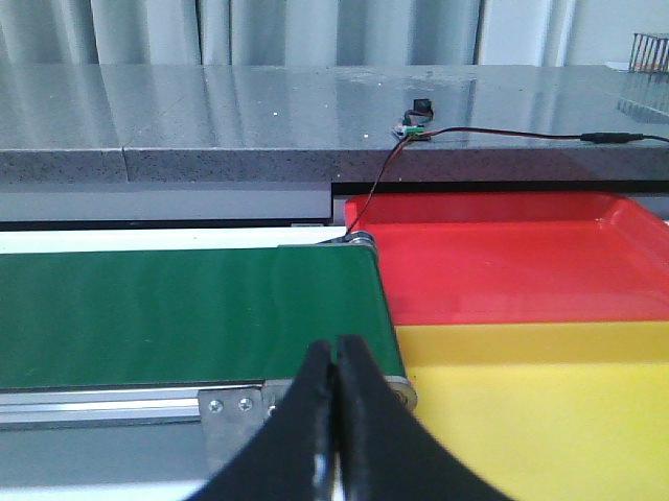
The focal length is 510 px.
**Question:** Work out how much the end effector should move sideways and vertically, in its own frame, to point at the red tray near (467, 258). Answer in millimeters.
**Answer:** 135 millimeters to the right / 135 millimeters down.

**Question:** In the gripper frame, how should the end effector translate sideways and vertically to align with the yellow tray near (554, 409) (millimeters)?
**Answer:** 143 millimeters to the right / 155 millimeters down.

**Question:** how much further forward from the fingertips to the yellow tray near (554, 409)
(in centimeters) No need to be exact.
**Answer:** 18 centimeters.

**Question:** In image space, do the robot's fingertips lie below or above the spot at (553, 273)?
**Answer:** Below.

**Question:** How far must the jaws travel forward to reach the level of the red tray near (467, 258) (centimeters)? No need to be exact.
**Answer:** 40 centimeters.

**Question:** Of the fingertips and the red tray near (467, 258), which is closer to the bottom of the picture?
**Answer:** The fingertips.

